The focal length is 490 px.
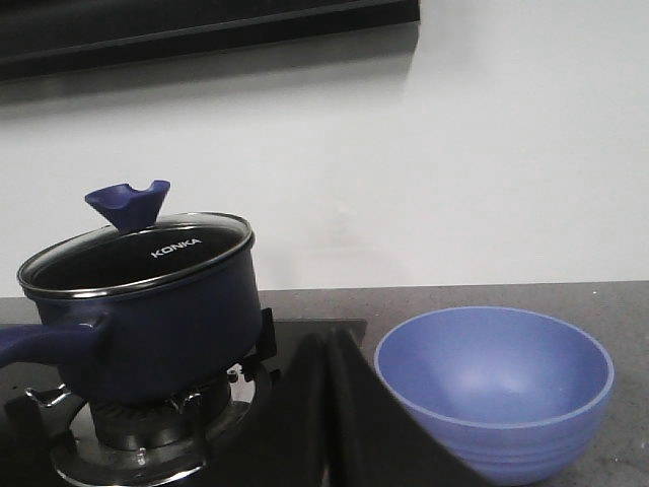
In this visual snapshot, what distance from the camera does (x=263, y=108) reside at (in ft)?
1.95

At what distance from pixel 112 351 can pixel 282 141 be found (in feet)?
1.14

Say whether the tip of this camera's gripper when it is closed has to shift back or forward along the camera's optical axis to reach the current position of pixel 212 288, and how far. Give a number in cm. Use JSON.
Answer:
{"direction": "forward", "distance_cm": 22.7}

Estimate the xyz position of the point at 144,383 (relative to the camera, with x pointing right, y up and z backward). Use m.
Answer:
(-0.125, -0.102, -0.339)

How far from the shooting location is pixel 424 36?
53.6 cm

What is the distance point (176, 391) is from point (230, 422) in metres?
0.06

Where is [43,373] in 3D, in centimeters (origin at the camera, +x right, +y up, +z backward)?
(-29.6, -14.6, -51.9)

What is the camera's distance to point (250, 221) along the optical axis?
2.119 feet

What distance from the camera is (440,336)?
1.308 feet

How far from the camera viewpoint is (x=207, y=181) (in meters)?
0.64

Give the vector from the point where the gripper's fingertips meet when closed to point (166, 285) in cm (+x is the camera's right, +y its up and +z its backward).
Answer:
(-10.5, -0.2, -20.5)

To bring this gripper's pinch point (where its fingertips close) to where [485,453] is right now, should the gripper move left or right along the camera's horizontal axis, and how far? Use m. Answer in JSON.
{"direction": "right", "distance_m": 0.086}

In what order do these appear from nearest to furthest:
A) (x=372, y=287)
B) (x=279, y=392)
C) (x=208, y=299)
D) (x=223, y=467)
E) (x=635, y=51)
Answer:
1. (x=223, y=467)
2. (x=279, y=392)
3. (x=208, y=299)
4. (x=635, y=51)
5. (x=372, y=287)

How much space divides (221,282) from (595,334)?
0.36 meters

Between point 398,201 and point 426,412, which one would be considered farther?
point 398,201

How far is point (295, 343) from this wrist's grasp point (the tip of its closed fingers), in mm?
409

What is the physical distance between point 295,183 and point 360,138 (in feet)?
0.32

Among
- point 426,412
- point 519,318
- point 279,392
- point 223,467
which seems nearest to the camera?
point 223,467

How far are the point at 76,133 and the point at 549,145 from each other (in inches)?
23.00

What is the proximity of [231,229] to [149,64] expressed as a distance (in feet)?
1.05

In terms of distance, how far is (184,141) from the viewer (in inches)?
24.80

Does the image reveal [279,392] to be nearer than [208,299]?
Yes

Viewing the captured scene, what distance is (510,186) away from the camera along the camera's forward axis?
1.857ft

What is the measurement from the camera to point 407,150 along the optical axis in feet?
1.89

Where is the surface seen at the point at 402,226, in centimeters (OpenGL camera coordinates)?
(9.0, 0.7, -60.8)

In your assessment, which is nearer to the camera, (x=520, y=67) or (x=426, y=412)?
(x=426, y=412)

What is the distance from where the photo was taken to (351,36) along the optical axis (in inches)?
21.65
